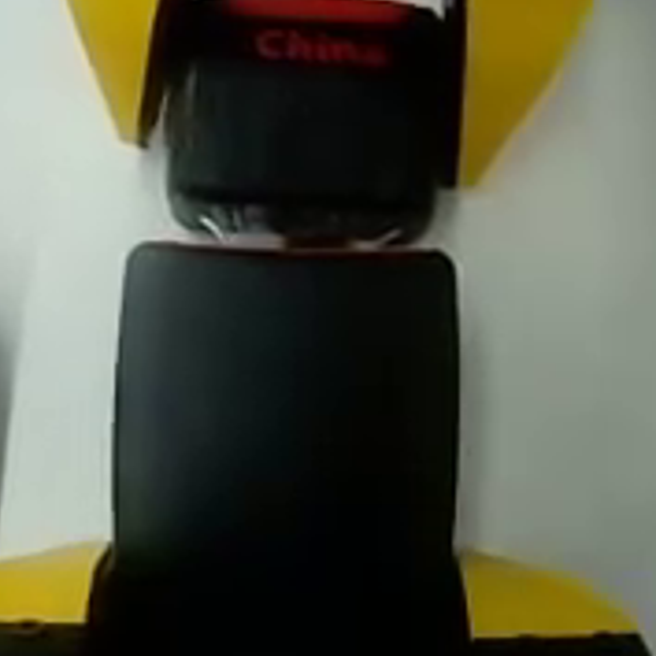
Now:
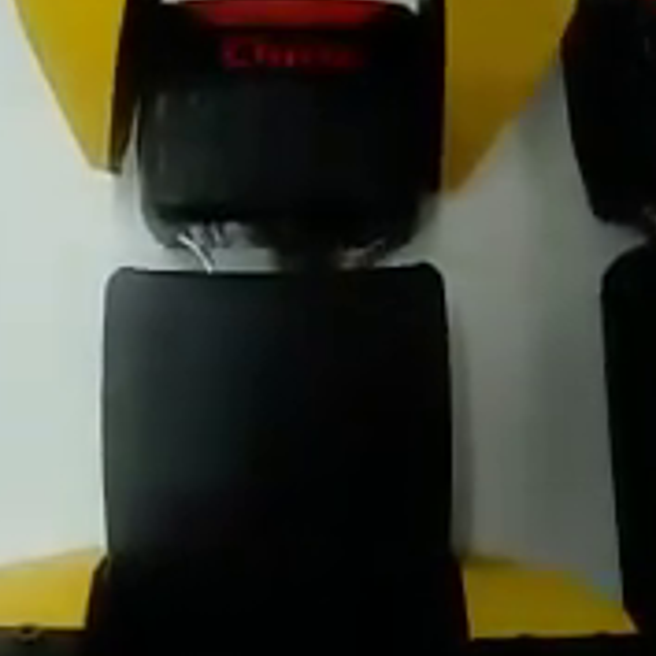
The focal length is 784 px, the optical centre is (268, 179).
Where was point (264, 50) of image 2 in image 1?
moved
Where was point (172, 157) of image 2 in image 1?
moved
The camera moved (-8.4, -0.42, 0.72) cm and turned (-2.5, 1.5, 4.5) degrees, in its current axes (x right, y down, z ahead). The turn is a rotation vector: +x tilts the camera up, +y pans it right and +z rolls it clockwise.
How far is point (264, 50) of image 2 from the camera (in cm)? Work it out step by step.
In image 1: it moved, so can't triangulate
Depth ~ 13.0 cm
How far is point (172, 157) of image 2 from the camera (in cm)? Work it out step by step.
In image 1: it moved, so can't triangulate
Depth ~ 12.7 cm
